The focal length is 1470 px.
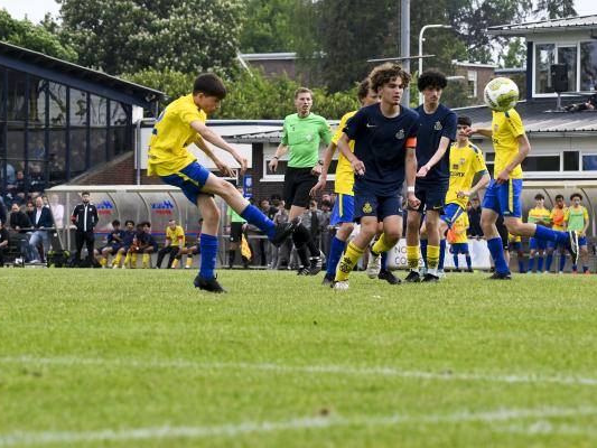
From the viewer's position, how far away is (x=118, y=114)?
5699 centimetres

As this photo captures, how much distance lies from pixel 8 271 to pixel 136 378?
1589 centimetres

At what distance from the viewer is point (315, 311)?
10384 mm

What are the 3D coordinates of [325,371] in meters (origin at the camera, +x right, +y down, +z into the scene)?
(0.12, 0.68, 6.84)

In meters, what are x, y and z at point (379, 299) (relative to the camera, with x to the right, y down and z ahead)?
(0.66, 0.62, 12.01)

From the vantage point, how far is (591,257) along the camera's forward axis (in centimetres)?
3545

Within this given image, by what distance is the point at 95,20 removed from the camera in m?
78.3

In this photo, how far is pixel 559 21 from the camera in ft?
164

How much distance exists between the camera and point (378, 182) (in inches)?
542

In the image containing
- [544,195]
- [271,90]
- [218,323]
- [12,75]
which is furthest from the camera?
[271,90]

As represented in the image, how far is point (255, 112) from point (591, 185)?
129 feet

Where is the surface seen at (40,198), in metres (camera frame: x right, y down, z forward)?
(-7.22, -0.71, 41.24)

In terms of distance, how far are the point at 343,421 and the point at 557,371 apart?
5.73 feet

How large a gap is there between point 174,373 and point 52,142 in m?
48.0

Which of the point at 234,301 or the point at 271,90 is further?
the point at 271,90

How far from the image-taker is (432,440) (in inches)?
199

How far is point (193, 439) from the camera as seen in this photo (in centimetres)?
508

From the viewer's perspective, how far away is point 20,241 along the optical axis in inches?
1581

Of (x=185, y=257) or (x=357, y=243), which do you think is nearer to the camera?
(x=357, y=243)

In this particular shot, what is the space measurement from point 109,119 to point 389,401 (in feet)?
169

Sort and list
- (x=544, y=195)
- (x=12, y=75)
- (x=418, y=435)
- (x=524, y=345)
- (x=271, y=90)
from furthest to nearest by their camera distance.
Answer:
(x=271, y=90) → (x=12, y=75) → (x=544, y=195) → (x=524, y=345) → (x=418, y=435)

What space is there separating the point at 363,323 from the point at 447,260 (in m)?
21.8

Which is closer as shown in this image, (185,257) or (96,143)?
(185,257)
